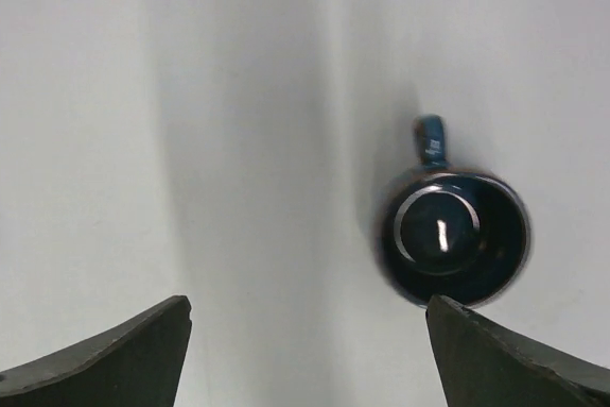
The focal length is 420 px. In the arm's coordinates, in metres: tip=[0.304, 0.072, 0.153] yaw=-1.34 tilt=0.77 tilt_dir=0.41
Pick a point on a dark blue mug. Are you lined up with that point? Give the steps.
Dark blue mug: at (454, 238)
Where the gripper would land, going straight down: (344, 254)
Offset right in the image ≈ 0.071 m
Offset up in the image ≈ 0.012 m
Image right, in the arm's axes = (cos(yaw), sin(yaw)) = (cos(-1.34), sin(-1.34)) = (0.229, -0.973)
Image up, in the arm's axes = (-sin(yaw), cos(yaw)) = (0.973, 0.229)
Move = offset right · image right + offset up · image up = 0.071 · (0.229, -0.973) + 0.012 · (0.973, 0.229) = (0.028, -0.066) m
New position = tip + move = (0.304, 0.072) + (0.028, -0.066) = (0.332, 0.006) m
Distance to move = √(0.028² + (-0.066)²) = 0.072 m
Lined up (within 0.02 m)? 0.072 ≥ 0.02, so no
